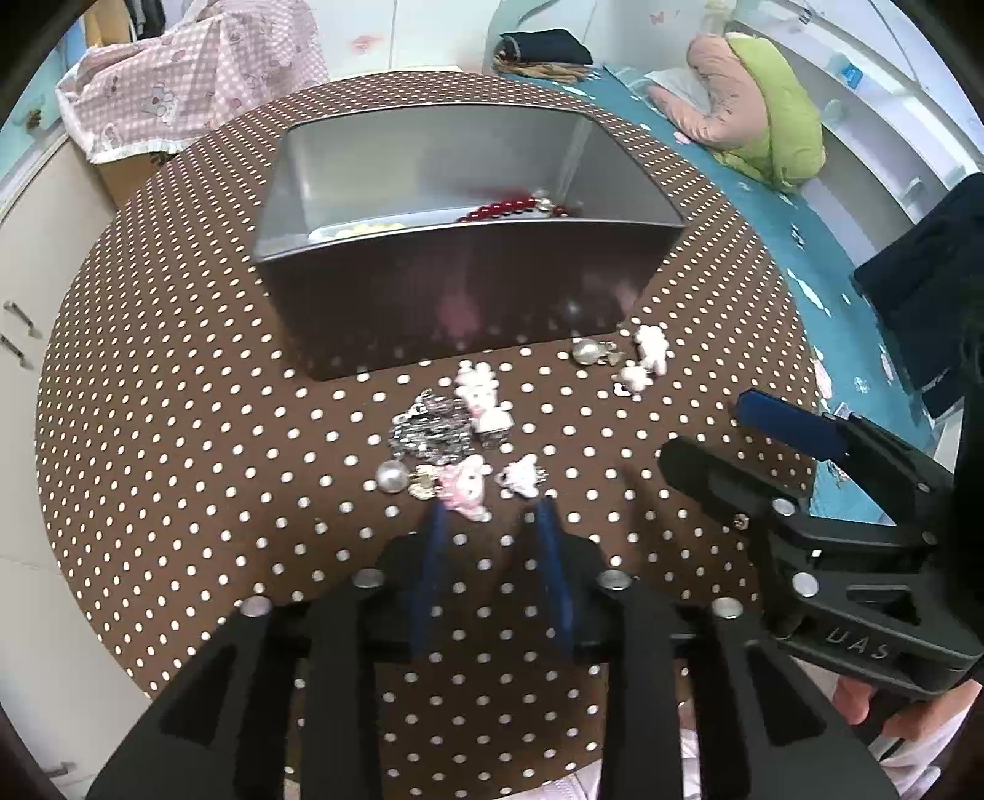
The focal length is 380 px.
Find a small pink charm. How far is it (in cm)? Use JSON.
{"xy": [462, 482], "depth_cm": 13.0}
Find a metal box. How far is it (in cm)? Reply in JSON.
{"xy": [438, 287], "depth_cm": 11.5}
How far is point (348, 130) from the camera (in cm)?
12.5
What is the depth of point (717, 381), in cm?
17.3
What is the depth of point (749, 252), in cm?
23.3
